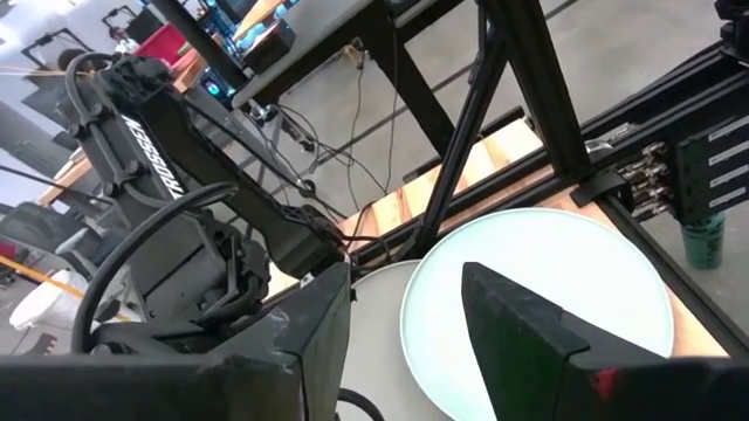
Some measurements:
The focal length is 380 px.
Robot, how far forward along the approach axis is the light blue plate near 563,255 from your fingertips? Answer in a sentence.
The axial distance from the jaws to the light blue plate near 563,255 is 30 centimetres.

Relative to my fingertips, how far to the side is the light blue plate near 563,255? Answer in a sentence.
Relative to the jaws, the side-to-side position of the light blue plate near 563,255 is 21 centimetres right.

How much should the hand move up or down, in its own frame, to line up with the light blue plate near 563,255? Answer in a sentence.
The up/down offset of the light blue plate near 563,255 from the tool axis, in the gripper's frame, is 14 centimetres down.

